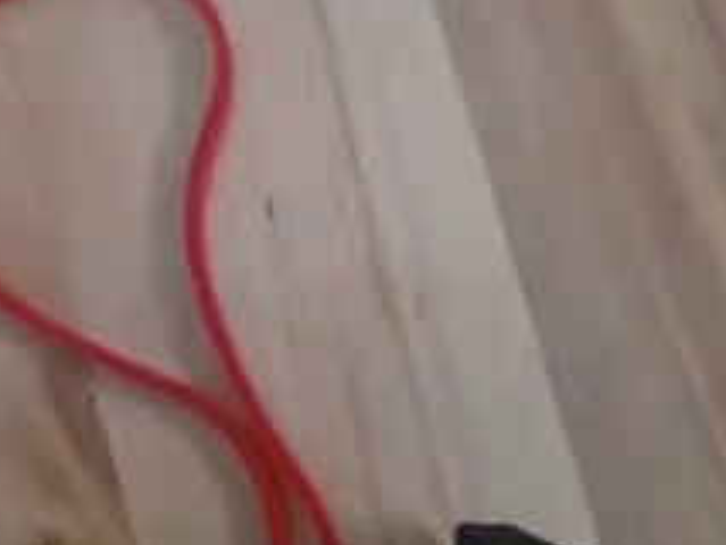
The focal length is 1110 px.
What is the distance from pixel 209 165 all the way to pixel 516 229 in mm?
27

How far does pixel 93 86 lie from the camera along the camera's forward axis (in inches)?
3.87

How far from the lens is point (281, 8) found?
0.328 feet

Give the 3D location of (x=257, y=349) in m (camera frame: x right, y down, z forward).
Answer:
(-0.009, 0.007, 0.097)

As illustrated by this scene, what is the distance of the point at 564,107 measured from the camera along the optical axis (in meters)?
0.101

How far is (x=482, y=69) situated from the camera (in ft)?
0.330

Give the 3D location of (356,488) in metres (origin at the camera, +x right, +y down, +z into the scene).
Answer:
(-0.001, 0.019, 0.097)

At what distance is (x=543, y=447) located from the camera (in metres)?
0.098

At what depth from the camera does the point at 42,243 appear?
9.7cm

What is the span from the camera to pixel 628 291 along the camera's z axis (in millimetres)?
99

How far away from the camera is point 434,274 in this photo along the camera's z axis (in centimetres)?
9.9

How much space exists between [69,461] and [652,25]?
0.204 ft

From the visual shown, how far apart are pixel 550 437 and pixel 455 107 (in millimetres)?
29
